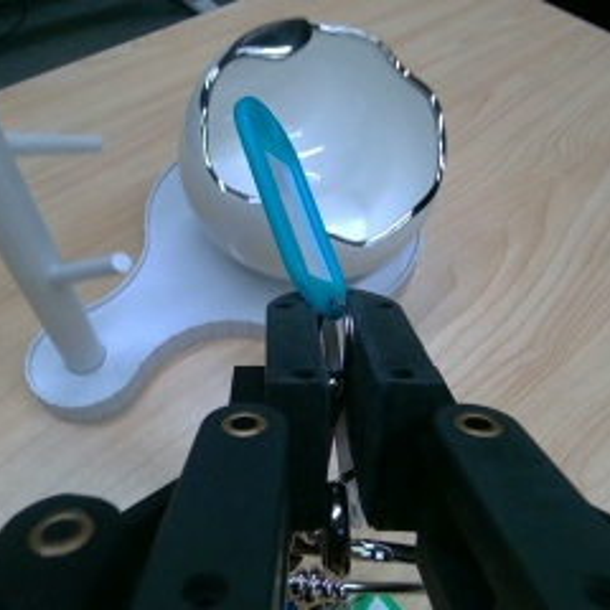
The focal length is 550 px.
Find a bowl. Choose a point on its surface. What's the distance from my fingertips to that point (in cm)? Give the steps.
Where the fingertips would meet: pixel (321, 342), depth ≈ 11.4 cm
Bowl: pixel (359, 113), depth ≈ 32.4 cm
Forward = object depth - fingertip depth = 32.4 - 11.4 = 21.0 cm
Right of the fingertips ≈ 4.0 cm
Down from the fingertips ≈ -12.1 cm
Distance = √(forward² + right² + down²) = √(21.0² + 4.0² + (-12.1)²) = 24.6 cm
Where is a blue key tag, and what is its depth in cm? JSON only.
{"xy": [316, 285], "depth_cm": 11.3}
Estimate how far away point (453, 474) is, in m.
0.065
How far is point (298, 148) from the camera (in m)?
0.333
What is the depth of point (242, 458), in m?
0.064
